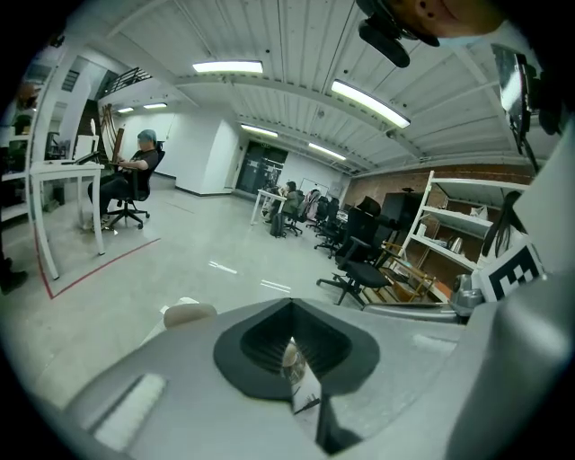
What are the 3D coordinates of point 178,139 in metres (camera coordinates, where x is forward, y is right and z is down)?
(2.927, -3.380, -2.816)

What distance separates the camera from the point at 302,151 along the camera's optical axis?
4547 mm

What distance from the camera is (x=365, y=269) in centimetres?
132.6

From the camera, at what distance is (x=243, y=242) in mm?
1947

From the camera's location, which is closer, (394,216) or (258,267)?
(258,267)

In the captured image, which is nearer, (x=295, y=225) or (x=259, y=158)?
(x=295, y=225)

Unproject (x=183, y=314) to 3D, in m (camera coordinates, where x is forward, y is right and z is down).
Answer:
(0.292, -0.302, 0.232)

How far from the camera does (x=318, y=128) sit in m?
3.158

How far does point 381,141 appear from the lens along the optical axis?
8.218 feet

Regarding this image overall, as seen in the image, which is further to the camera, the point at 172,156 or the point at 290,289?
the point at 172,156

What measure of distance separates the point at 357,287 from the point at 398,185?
2.896 m

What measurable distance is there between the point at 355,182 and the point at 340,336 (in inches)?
224.85

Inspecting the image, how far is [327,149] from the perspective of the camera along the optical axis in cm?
355.8

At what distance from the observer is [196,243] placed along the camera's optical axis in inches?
56.97

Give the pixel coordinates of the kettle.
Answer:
[467, 296]

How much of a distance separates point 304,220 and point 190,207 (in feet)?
8.301

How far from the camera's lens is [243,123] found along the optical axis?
3.382 metres

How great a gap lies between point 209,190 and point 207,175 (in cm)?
51.6
